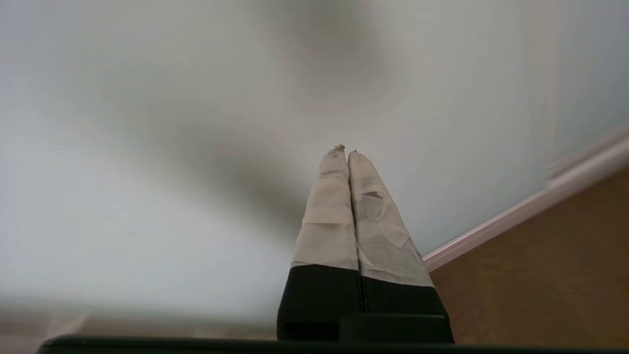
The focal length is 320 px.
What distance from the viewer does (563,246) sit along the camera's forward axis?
0.724m

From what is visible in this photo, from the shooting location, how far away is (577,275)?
0.692m

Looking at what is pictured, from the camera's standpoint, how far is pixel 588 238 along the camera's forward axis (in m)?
0.704

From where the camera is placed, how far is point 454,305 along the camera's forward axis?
0.810 metres

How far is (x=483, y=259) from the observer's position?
82.3 cm

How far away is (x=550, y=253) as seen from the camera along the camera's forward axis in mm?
731

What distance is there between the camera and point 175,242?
16.49 inches

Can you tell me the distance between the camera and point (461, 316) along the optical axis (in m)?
0.792

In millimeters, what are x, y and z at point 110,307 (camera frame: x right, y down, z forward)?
(-316, 196, 476)

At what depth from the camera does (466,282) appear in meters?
0.808
